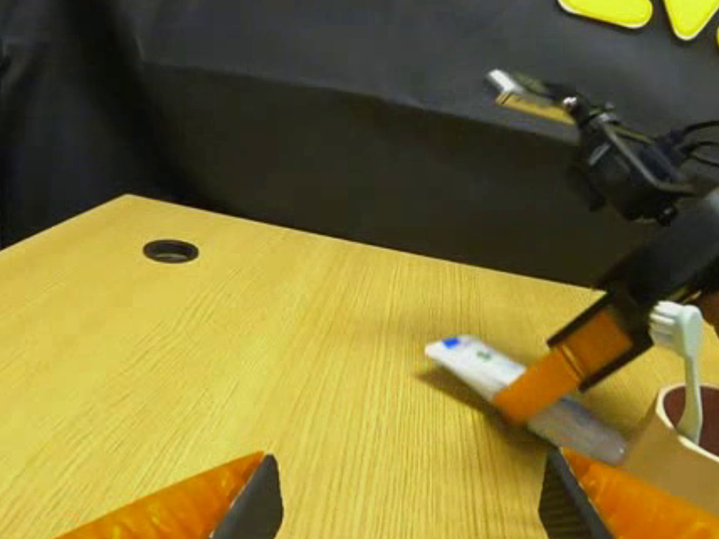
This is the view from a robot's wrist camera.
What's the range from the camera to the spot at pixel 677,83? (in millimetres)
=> 488 millimetres
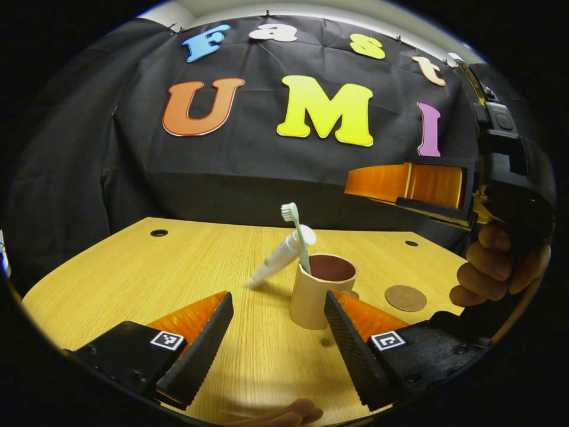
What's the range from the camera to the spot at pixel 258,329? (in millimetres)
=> 194 millimetres
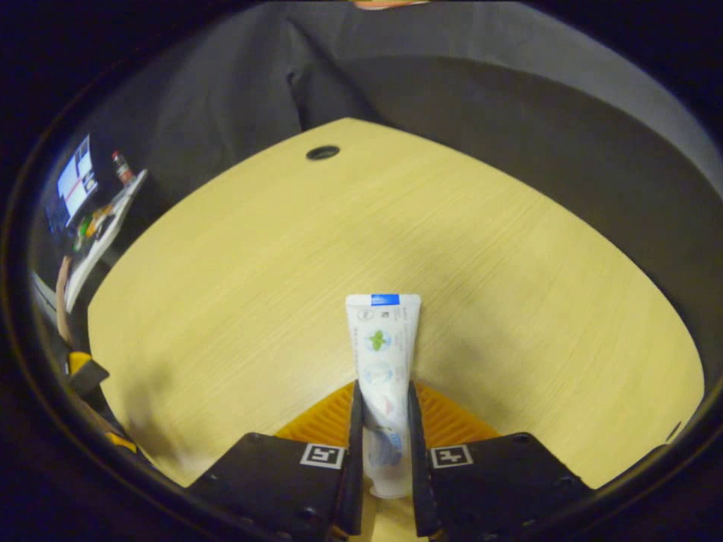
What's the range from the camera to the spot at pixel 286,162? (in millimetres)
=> 331 millimetres
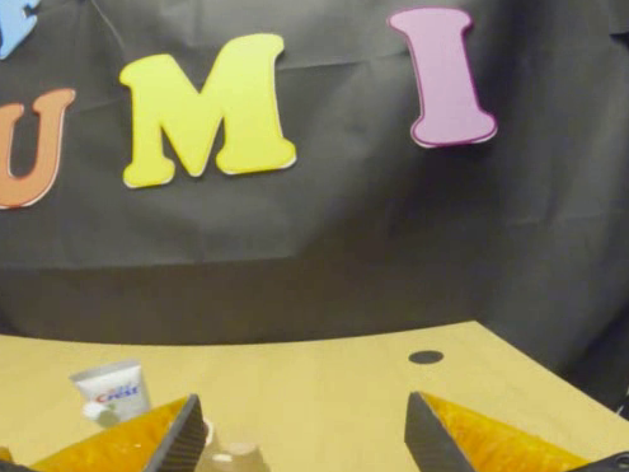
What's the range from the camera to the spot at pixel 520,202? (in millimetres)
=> 642 millimetres
